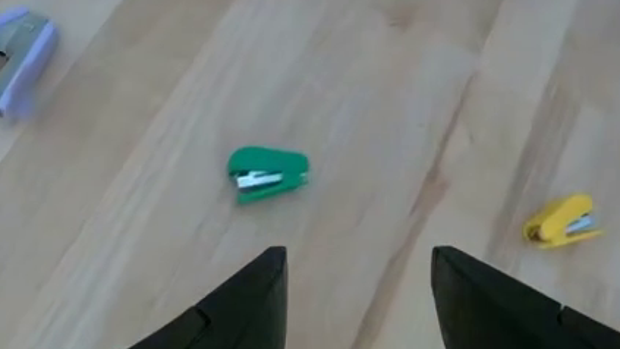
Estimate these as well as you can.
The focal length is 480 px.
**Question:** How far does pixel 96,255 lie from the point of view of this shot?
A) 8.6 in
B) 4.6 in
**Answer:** A)

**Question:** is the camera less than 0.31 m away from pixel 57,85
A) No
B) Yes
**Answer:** B)

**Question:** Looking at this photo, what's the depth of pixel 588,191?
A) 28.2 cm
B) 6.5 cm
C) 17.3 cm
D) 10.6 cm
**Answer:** A)

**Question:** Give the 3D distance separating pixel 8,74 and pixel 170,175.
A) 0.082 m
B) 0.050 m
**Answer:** A)

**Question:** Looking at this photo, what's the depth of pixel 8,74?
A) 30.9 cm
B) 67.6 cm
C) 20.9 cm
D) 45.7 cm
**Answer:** C)

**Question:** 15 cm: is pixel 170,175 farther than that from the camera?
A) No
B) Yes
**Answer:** B)

